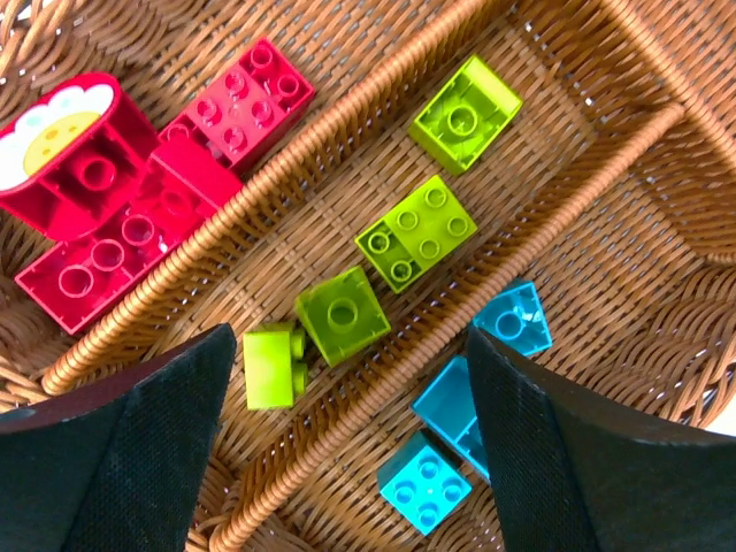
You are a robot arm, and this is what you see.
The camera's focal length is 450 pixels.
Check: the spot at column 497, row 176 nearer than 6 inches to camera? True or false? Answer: false
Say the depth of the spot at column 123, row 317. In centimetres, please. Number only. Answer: 16.3
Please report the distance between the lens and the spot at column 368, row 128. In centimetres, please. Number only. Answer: 19.5
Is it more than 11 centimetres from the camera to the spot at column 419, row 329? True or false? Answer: true
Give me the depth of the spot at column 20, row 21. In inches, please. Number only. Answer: 6.0
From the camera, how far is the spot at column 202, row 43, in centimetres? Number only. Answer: 20.3
